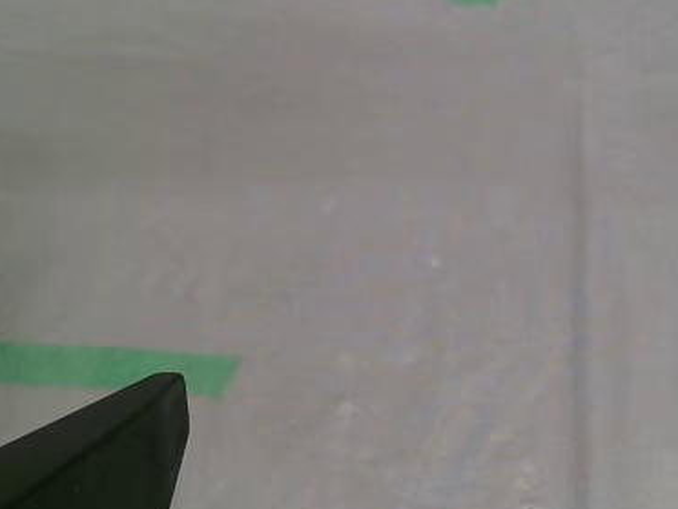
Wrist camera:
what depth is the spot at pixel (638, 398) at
Maybe 0.320m.
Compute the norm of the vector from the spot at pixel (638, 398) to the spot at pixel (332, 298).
Roughly 0.151m.
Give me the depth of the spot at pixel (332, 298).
Looks like 0.333m.
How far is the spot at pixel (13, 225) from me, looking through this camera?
Around 0.345m.
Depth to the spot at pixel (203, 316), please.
It's about 0.333m away.
